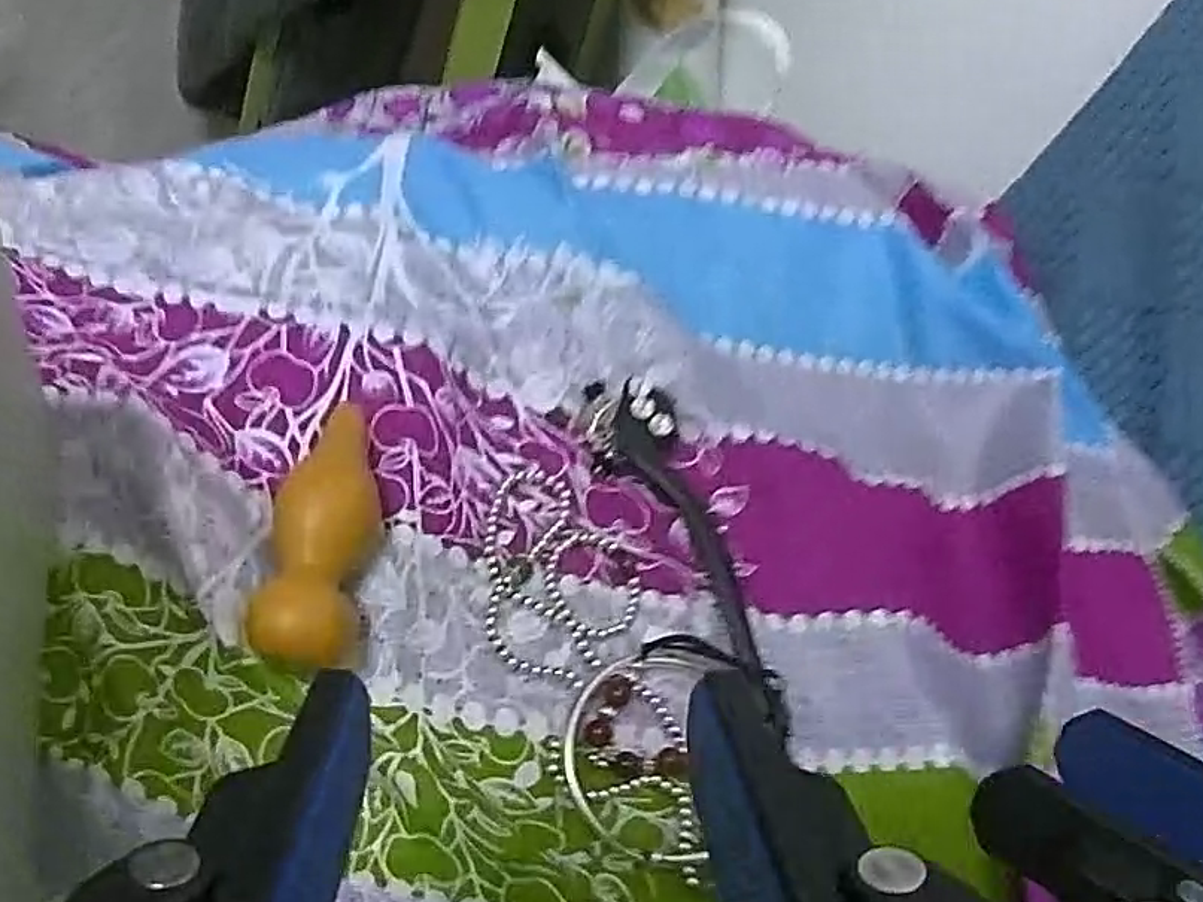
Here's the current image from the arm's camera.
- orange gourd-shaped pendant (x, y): column 322, row 556
